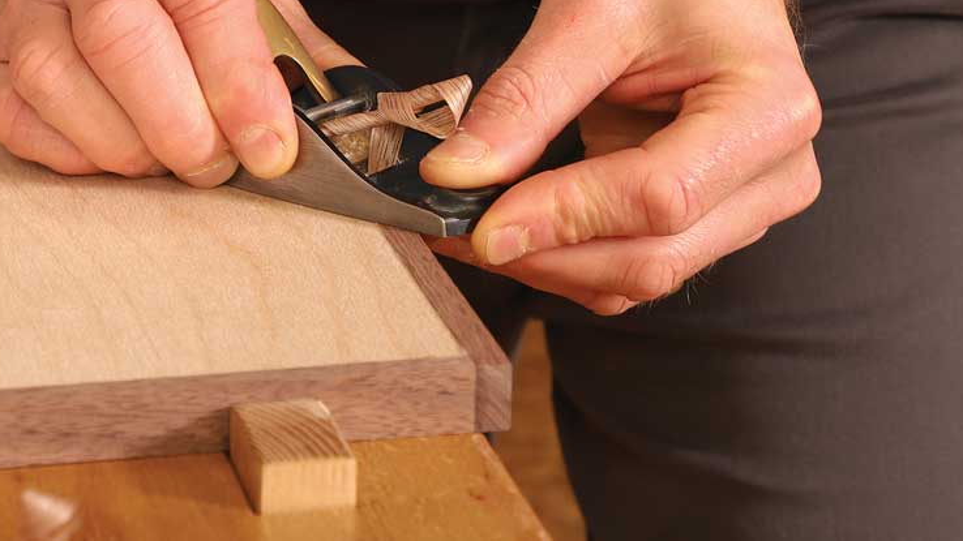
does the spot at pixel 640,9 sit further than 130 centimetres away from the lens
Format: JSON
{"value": false}
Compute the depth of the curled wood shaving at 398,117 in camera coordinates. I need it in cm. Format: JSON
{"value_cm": 67.5}
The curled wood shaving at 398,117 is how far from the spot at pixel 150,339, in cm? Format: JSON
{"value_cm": 12.3}
